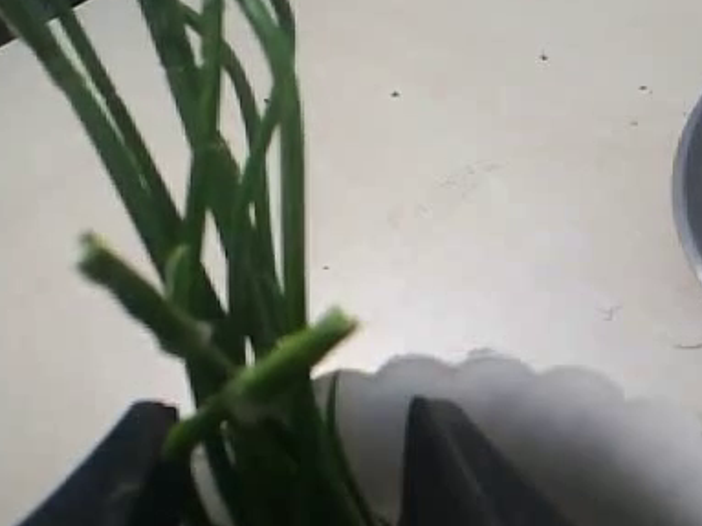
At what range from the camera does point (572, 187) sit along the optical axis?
12.23 inches

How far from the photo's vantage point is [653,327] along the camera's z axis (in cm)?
25.0

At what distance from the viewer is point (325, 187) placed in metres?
0.371

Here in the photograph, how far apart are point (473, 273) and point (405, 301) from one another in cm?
2.4

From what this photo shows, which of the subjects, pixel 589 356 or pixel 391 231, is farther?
pixel 391 231

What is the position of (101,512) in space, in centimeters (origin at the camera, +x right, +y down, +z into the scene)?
(-2.4, 2.4, 8.6)

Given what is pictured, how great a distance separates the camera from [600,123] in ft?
1.097

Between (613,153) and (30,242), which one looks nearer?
(613,153)

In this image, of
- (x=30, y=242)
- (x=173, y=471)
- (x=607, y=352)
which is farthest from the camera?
(x=30, y=242)

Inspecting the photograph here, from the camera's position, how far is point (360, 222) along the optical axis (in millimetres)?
342

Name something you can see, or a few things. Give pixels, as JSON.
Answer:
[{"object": "stems", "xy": [246, 189]}]

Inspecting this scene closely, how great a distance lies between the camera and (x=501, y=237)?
0.304m

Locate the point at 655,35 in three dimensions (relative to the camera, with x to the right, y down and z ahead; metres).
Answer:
(0.121, -0.091, 0.368)

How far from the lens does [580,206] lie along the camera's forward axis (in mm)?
302

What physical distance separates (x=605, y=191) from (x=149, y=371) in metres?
0.168

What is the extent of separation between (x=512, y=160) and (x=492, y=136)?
0.073 ft

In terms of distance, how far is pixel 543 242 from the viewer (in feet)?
0.964

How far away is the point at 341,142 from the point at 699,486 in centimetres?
28.8
